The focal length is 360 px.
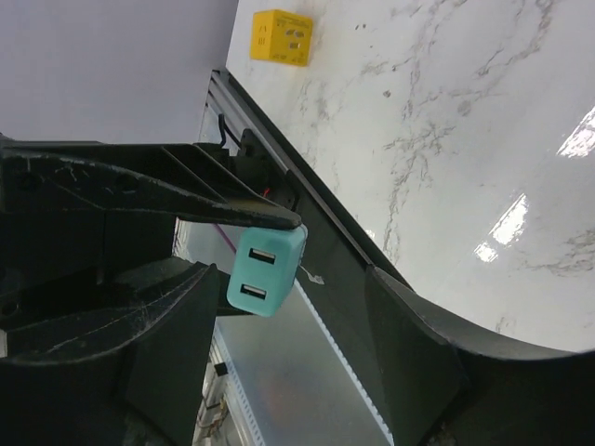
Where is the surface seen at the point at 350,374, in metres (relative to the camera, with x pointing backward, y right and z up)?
(-0.459, 0.070, -0.192)

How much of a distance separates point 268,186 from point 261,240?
0.419m

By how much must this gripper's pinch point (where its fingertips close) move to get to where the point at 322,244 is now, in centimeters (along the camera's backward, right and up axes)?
(-33.7, 3.7, -0.7)

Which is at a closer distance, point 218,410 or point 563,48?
point 563,48

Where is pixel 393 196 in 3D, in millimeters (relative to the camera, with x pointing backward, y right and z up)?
(-383, 103, 29)

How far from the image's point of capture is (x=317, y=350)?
20.44 inches

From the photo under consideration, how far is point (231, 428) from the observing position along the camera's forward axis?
83.4cm

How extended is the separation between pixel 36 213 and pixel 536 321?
0.325 metres

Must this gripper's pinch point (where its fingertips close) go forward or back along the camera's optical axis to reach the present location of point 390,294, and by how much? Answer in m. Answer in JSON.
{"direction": "back", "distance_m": 0.040}

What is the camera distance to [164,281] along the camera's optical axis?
191 mm

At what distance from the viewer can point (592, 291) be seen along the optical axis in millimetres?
244

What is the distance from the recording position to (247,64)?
63.0 centimetres

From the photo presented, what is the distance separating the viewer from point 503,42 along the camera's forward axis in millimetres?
278

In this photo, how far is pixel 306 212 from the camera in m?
0.513

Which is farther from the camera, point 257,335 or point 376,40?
point 257,335

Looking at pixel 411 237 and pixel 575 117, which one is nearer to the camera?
pixel 575 117

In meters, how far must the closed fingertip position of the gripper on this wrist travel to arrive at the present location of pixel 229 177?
0.075

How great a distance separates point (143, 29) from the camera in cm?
65.5

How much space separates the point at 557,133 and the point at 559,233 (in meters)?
0.071

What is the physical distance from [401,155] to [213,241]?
1.826ft

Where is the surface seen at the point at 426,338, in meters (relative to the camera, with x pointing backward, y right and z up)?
(-0.079, 0.028, -0.025)

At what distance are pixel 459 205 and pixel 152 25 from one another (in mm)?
630

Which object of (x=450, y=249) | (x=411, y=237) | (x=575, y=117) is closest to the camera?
(x=575, y=117)

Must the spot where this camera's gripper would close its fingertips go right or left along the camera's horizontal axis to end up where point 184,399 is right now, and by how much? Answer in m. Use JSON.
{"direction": "left", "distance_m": 0.030}

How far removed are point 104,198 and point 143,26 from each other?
0.646m

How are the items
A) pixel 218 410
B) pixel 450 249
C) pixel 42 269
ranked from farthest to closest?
pixel 218 410, pixel 450 249, pixel 42 269

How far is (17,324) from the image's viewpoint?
5.70 inches
